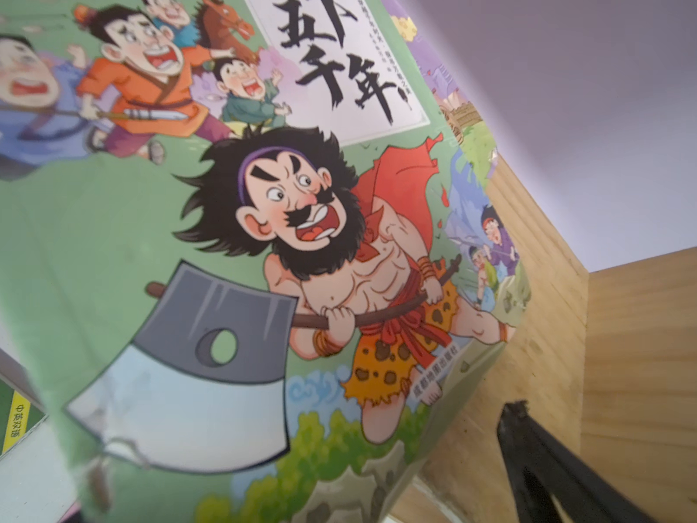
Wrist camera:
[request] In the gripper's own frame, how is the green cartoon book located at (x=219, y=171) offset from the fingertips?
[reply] 4 cm left; 7 cm up; 2 cm forward.
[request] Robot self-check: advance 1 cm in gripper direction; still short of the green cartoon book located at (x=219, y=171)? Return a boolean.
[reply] true
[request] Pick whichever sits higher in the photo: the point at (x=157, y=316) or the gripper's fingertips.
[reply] The point at (x=157, y=316).
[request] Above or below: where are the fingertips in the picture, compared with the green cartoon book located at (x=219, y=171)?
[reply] Below.
